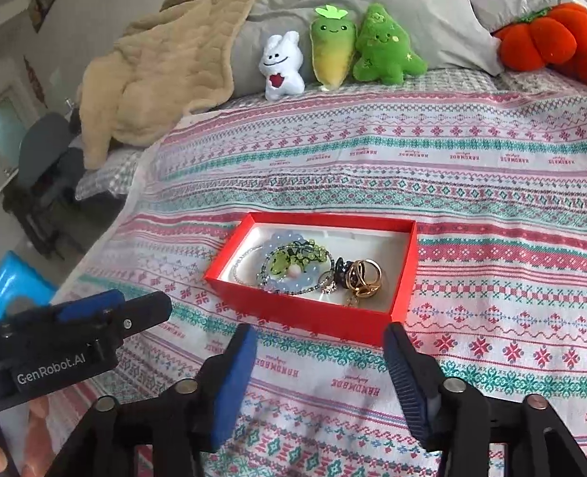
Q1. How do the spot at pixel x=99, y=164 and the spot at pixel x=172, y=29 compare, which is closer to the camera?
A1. the spot at pixel x=172, y=29

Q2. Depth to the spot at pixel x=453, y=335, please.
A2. 19.5cm

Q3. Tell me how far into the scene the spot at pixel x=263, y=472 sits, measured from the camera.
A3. 16.9cm

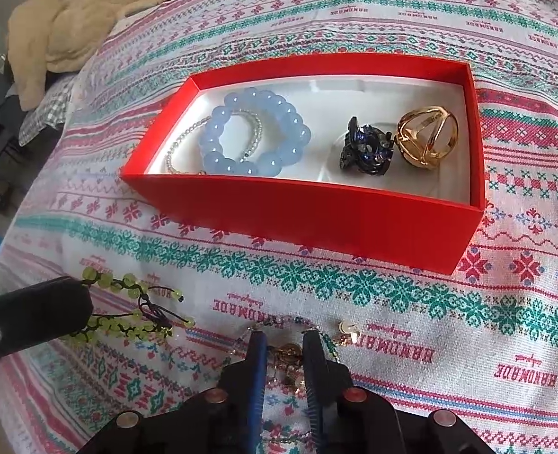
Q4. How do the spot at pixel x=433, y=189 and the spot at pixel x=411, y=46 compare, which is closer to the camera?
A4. the spot at pixel x=433, y=189

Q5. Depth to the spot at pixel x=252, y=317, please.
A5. 14.0cm

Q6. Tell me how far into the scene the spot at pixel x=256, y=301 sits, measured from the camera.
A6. 14.3cm

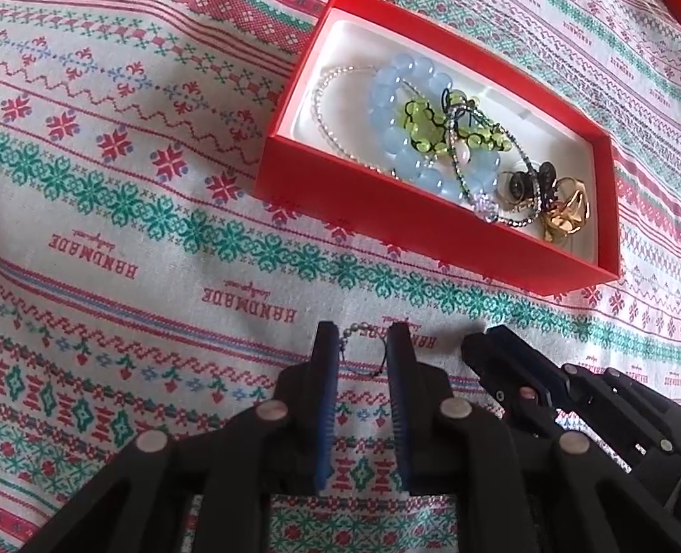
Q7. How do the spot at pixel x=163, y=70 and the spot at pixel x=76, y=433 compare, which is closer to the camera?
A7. the spot at pixel x=76, y=433

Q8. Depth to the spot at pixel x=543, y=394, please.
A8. 14.3cm

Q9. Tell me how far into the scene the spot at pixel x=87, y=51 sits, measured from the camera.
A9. 13.5cm

